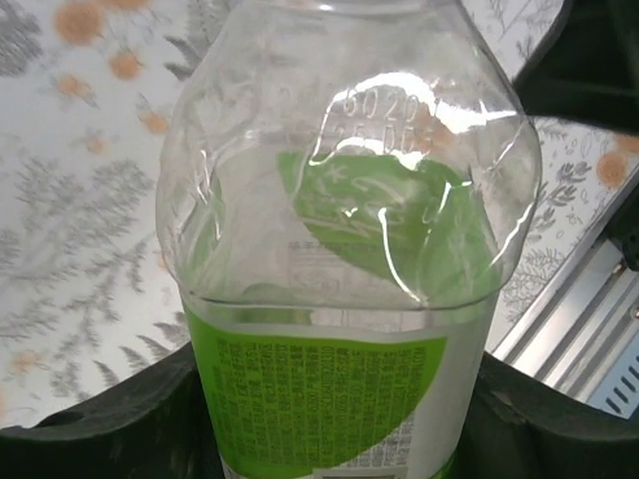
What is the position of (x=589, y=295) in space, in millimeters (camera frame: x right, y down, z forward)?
(218, 46, 402)

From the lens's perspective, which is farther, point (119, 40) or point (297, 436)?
point (119, 40)

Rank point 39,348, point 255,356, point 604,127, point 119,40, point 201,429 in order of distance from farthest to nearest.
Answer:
1. point 119,40
2. point 39,348
3. point 604,127
4. point 201,429
5. point 255,356

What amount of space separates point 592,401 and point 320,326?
0.404 m

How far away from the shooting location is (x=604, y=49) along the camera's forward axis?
0.200 metres

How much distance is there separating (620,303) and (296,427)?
1.338 feet

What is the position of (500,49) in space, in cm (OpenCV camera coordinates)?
(14.3, -14.9, 40.0)

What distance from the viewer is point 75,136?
0.336 metres

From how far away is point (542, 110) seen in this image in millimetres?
246

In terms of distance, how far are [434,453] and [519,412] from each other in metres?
0.024

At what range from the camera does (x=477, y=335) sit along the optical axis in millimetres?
85

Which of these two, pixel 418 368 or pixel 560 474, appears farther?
pixel 418 368

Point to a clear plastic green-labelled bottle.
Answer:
(337, 389)

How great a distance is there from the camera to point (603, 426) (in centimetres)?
6.5

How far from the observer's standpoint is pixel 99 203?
0.335 meters

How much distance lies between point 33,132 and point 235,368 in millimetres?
316

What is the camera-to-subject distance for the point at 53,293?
1.070 feet

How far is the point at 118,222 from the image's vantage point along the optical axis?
337 millimetres
